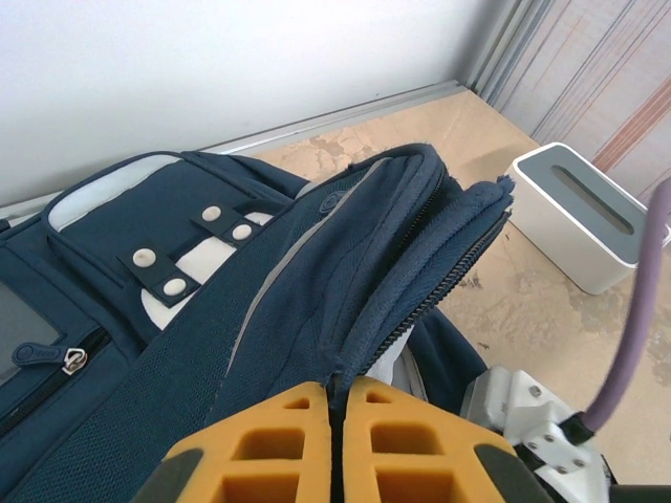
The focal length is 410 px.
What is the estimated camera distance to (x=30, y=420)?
229 millimetres

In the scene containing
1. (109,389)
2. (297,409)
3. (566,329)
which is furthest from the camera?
(566,329)

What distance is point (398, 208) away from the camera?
0.098m

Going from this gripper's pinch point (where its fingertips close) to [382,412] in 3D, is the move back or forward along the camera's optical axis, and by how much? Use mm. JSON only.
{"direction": "back", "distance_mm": 20}

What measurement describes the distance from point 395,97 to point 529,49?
23.9 cm

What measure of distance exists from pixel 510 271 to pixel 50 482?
1.464ft

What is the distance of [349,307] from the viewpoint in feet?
0.310

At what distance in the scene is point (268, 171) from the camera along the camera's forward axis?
1.246 ft

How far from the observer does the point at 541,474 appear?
0.584 ft

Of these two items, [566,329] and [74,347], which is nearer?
[74,347]

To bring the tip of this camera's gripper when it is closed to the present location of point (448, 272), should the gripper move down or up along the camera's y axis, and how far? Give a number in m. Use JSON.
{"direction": "up", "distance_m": 0.029}

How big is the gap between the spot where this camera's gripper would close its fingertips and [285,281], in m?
0.050

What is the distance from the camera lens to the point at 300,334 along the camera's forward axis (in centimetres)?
12.8

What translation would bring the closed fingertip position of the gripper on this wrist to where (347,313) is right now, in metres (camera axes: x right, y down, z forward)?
(0.003, -0.019, 0.000)

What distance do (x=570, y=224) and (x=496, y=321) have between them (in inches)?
5.69

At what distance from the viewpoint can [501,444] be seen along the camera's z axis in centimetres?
6.3

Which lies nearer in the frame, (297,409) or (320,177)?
(297,409)

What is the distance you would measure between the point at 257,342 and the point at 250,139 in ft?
1.400

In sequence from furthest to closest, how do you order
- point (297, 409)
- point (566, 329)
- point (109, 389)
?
point (566, 329) > point (109, 389) > point (297, 409)

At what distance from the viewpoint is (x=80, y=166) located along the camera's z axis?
444 millimetres

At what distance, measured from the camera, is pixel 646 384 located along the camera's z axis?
41.5 cm

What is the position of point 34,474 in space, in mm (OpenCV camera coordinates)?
(-156, 119, 213)

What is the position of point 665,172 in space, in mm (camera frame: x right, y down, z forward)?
(486, -111, 588)

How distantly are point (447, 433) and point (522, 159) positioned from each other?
507 millimetres

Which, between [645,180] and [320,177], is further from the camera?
[645,180]

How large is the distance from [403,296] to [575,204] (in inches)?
18.51

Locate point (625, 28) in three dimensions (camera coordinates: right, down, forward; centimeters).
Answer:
(40.8, -30.5, 56.1)
